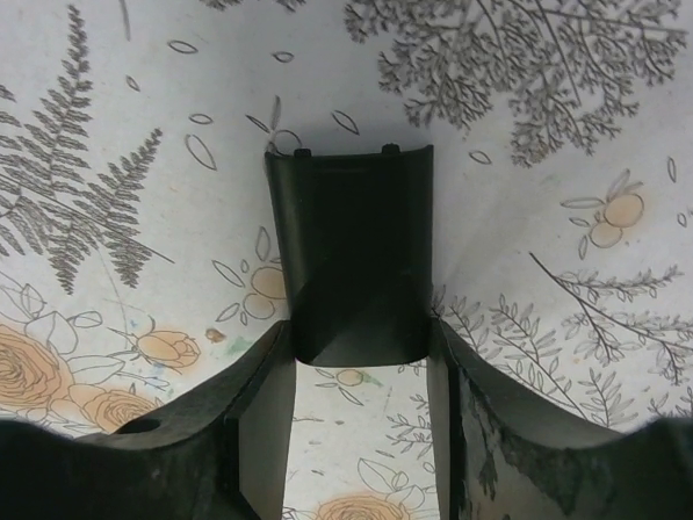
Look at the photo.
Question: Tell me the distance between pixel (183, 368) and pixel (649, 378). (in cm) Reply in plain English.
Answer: Around 15 centimetres, point to point.

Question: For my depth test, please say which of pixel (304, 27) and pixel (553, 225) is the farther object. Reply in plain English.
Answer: pixel (553, 225)

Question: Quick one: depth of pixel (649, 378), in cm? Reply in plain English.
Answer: I'd estimate 16 centimetres.

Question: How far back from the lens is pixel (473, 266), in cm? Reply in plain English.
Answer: The camera is 14 centimetres from pixel (473, 266).

